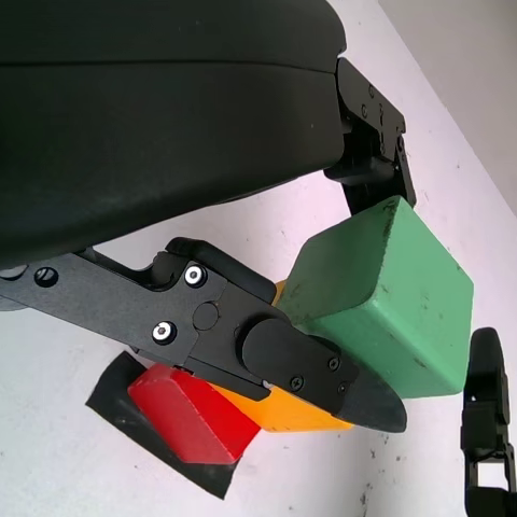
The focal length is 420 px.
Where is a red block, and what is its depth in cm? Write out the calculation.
Position in the image: (201, 425)
Edge pixels: (141, 375), (238, 458)
Size in pixels = √((238 - 141)² + (458 - 375)²) = 128 px
Physical size ≈ 5.6 cm
Depth = focal length × physical size / size in pixels = 420 × 5.6 / 128 = 18.4 cm
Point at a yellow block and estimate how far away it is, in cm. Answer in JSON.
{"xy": [278, 414], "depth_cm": 16.9}
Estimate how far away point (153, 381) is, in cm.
17.8
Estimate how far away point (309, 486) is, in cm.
27.0
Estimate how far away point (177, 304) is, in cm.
8.0
